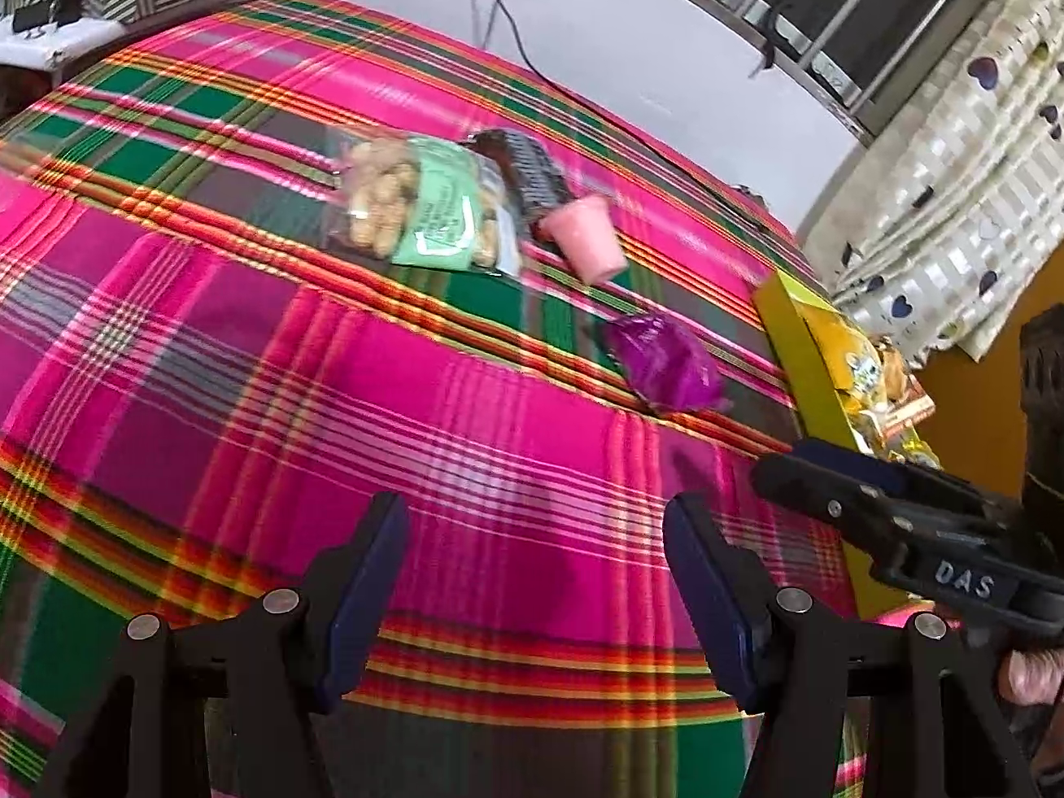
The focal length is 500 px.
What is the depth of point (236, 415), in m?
0.138
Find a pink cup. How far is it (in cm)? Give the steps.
Pixel: (582, 229)
Edge pixels: (567, 204), (609, 277)
Apparent size = √((609 − 567)² + (277 − 204)²) = 84 px
Actual size ≈ 4.6 cm
Distance from the camera = focal length × actual size / apparent size = 500 × 4.6 / 84 = 27.4 cm
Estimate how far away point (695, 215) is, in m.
0.462
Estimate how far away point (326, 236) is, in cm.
20.3
